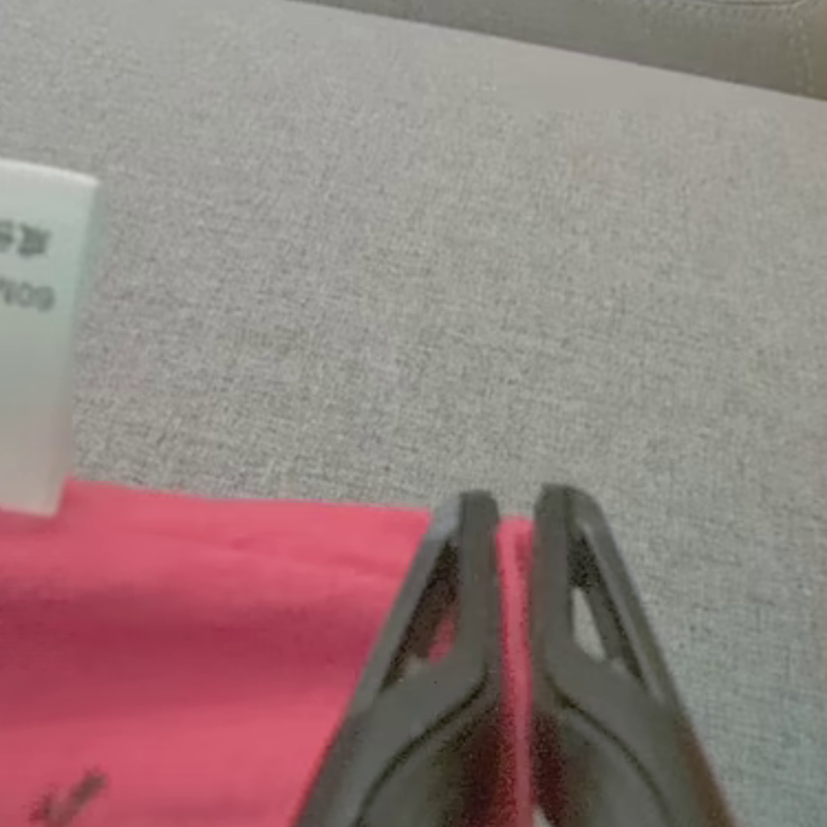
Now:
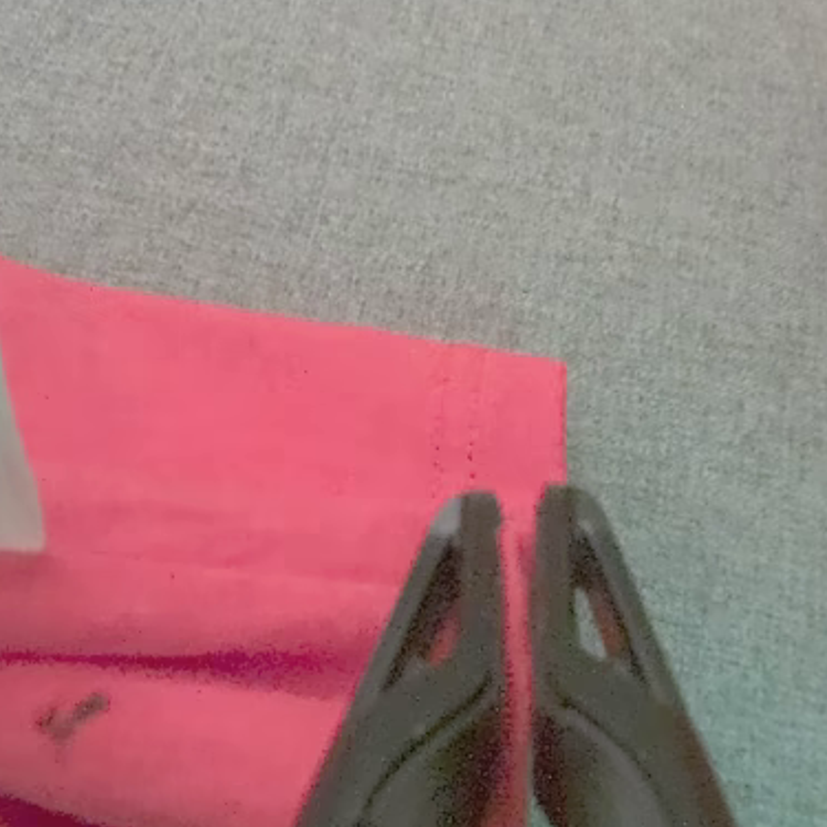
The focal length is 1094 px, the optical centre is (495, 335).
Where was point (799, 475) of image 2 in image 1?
out of view
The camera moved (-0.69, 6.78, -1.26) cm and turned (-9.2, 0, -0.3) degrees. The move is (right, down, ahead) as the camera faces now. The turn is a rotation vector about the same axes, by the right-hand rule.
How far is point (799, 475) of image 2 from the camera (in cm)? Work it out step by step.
Match in image 1: out of view, so can't triangulate
Depth by eye ≈ 17.3 cm
